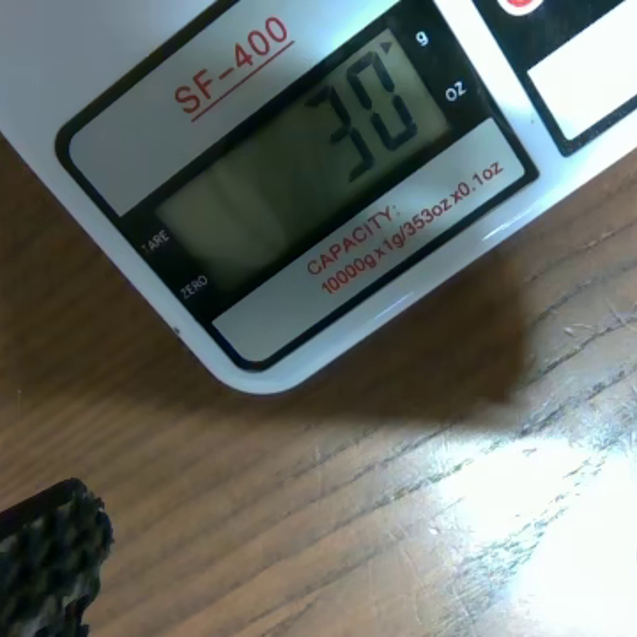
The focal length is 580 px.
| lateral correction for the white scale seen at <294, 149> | left |
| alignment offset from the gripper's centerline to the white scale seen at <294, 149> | 1.4 cm to the left / 5.4 cm up |
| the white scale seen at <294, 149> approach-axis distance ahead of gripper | 3.4 cm |
